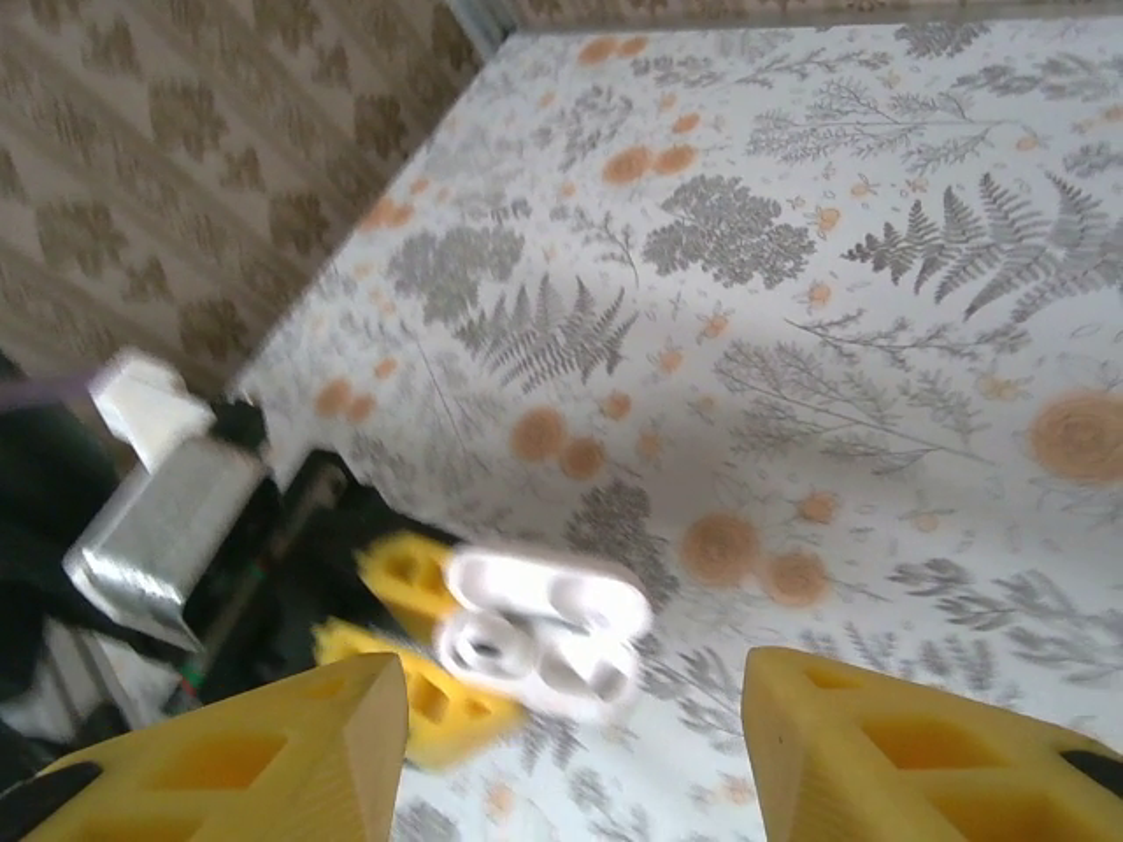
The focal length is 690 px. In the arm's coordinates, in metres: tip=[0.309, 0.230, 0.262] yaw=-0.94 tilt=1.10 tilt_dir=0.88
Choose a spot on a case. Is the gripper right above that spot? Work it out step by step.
Case: pixel (536, 632)
Spot straight below the gripper: (840, 813)
Error right in the picture ≈ -0.053 m
Error up in the picture ≈ 0.039 m
Picture right, in the arm's axes = (cos(yaw), sin(yaw)) = (cos(-0.94), sin(-0.94)) = (0.590, -0.808)
Picture up, in the arm's axes = (-sin(yaw), cos(yaw)) = (0.808, 0.590)
Move = error right × picture right + error up × picture up = -0.053 × (0.590, -0.808) + 0.039 × (0.808, 0.590) = (0.000, 0.066) m
Target = tip + move = (0.309, 0.230) + (0.000, 0.066) = (0.309, 0.296) m
Length of the move = √(0.000² + 0.066²) = 0.066 m
Lined up (within 0.02 m)? 0.066 ≥ 0.02, so no
